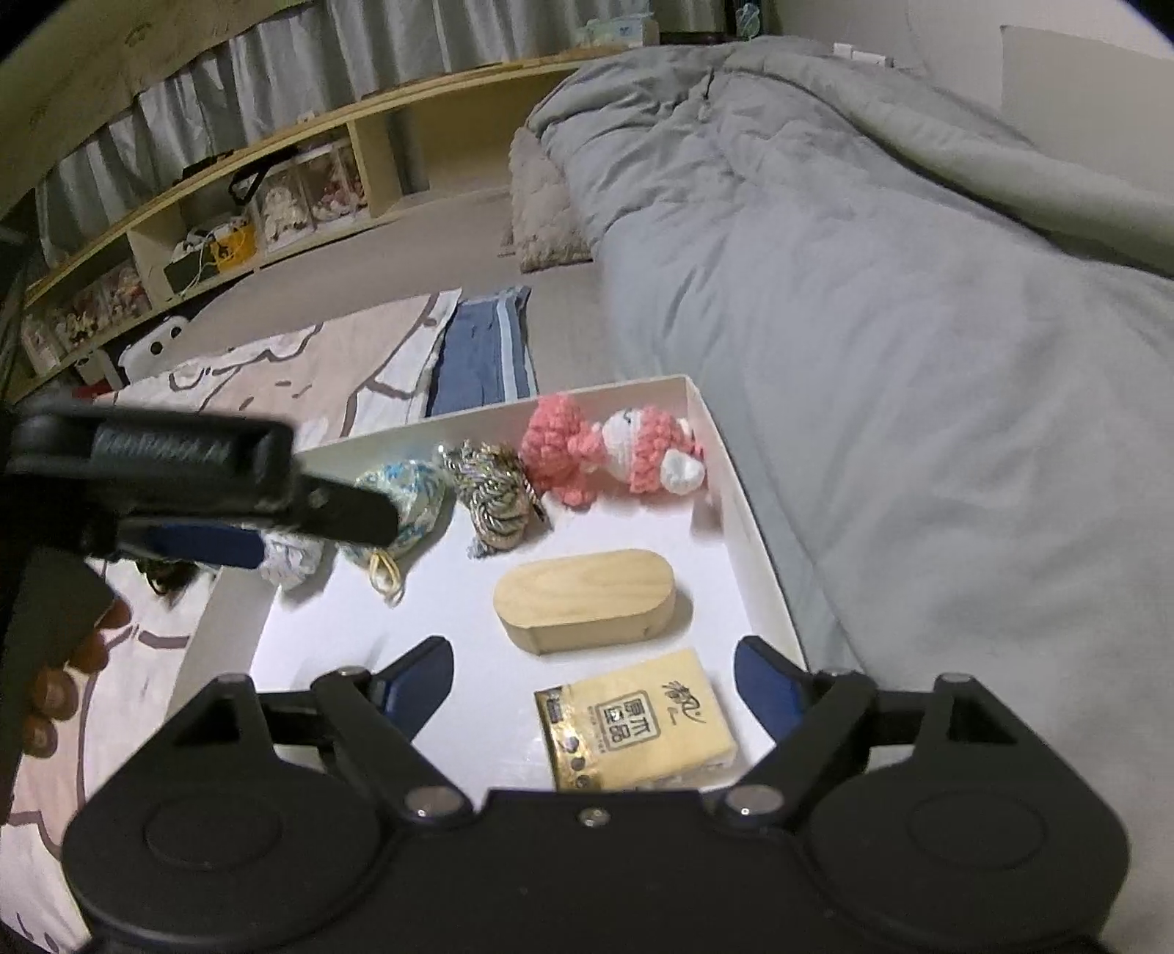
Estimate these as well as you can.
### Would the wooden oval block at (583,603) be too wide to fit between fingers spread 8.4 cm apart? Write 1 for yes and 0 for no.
0

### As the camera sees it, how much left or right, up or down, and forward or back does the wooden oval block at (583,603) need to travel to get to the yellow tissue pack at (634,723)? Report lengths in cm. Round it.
right 2 cm, down 4 cm, back 5 cm

